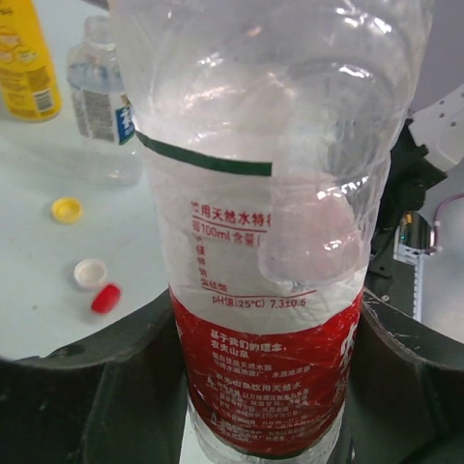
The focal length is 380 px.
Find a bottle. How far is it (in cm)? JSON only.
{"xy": [10, 28], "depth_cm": 40.3}
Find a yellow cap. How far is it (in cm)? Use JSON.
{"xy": [68, 210], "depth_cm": 43.6}
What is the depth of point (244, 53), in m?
0.061
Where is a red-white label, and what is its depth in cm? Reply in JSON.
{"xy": [269, 391], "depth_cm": 9.3}
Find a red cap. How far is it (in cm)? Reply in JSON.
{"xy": [108, 297], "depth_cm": 38.6}
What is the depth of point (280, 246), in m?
0.074
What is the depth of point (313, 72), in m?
0.062
